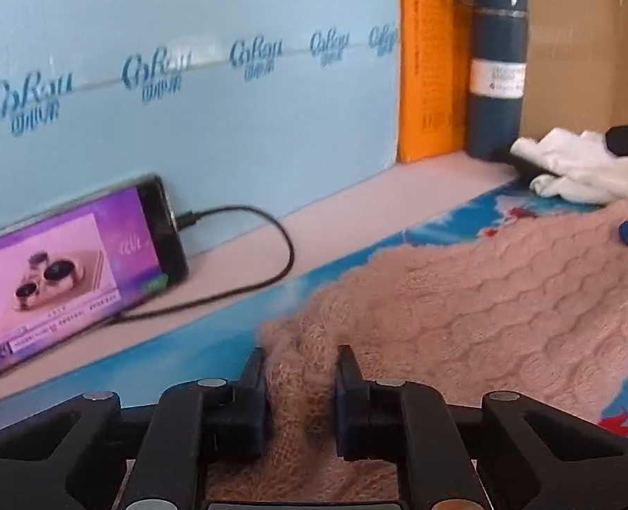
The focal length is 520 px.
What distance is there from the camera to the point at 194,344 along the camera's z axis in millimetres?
277

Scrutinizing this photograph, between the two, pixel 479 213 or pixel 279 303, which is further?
pixel 479 213

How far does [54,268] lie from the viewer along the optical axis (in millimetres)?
270

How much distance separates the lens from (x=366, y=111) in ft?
1.59

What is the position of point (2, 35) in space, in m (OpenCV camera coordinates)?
(-0.162, -0.113, 0.220)

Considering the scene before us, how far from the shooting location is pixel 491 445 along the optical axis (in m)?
0.09

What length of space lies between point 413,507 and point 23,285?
0.26 meters

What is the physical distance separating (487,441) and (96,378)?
0.22 m

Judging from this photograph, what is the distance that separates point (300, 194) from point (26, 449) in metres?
0.38

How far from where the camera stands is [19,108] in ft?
0.79

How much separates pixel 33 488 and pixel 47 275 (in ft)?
0.77

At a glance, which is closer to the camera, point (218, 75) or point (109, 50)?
point (109, 50)

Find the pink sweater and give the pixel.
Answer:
(480, 303)

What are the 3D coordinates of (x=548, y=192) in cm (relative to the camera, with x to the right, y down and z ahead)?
(22.1, -5.7, 45.6)

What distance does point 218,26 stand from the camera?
0.33 m

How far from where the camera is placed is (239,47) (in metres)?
0.35

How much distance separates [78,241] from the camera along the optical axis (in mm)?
280

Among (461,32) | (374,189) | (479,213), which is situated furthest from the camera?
(461,32)
